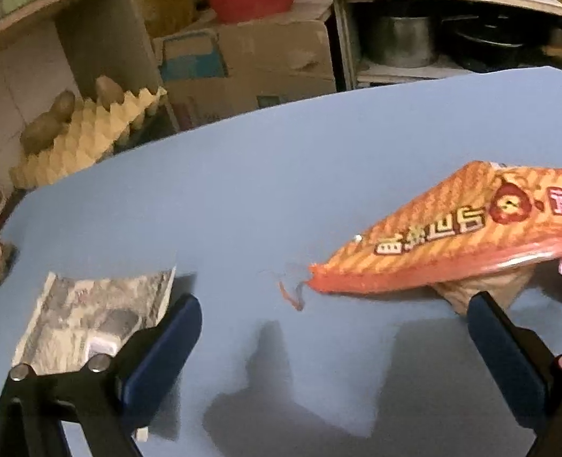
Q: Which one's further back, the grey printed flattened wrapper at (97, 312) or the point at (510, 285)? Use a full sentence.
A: Ranking the grey printed flattened wrapper at (97, 312) and the point at (510, 285) by depth, the farther comes out as the grey printed flattened wrapper.
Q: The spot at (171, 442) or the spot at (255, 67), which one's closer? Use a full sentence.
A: In the comparison between the spot at (255, 67) and the spot at (171, 442), the closer to the camera is the spot at (171, 442).
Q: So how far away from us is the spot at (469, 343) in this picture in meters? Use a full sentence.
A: Looking through the camera, the spot at (469, 343) is about 0.125 m away.
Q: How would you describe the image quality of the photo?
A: Somewhat soft and grainy
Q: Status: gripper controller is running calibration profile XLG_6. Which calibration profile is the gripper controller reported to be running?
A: The gripper controller is running calibration profile XLG_6.
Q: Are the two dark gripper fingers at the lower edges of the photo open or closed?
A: The gripper fingers are open, with a wide gap between them.
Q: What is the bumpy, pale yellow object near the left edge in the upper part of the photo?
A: An egg tray
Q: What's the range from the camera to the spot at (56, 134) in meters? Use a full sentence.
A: Seen from the camera, the spot at (56, 134) lies at a depth of 0.537 m.
